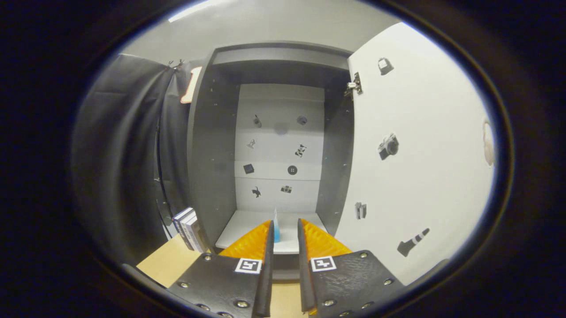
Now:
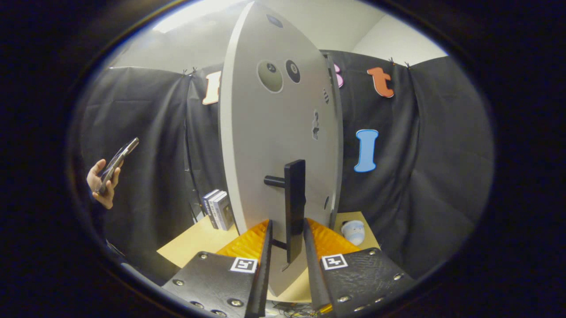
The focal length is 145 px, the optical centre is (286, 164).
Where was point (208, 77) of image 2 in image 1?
[192, 71]
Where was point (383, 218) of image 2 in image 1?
hidden
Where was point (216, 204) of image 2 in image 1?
[188, 227]
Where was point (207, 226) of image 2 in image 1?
[181, 248]
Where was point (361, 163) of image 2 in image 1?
hidden
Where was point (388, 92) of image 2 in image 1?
hidden
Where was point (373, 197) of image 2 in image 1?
hidden
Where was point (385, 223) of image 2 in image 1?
hidden
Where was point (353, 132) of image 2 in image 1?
hidden
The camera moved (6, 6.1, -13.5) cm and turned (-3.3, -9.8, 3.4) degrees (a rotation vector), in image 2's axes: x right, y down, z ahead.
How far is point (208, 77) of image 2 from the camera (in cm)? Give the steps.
Same point in image 1: (192, 71)
Lens distortion: too large to triangulate
Estimated depth ≈ 64.9 cm
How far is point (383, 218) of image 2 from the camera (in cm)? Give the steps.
Same point in image 1: hidden, so can't triangulate
Estimated depth ≈ 78.8 cm
